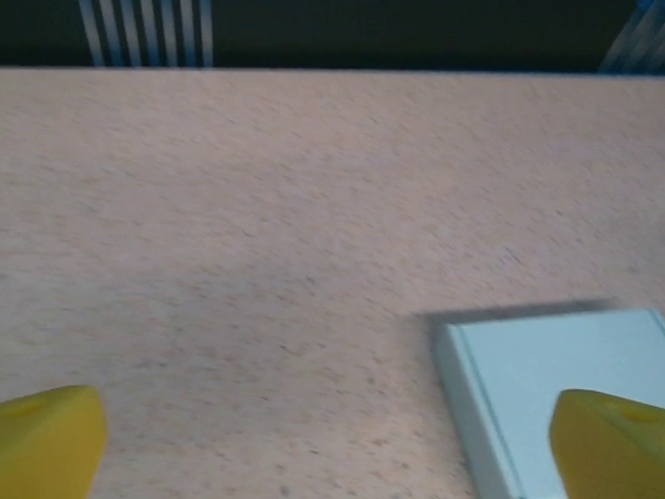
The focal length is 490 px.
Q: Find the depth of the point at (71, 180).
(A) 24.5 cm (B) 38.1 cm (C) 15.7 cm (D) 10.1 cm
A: B
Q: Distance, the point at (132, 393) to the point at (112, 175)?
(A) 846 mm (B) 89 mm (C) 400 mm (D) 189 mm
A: D
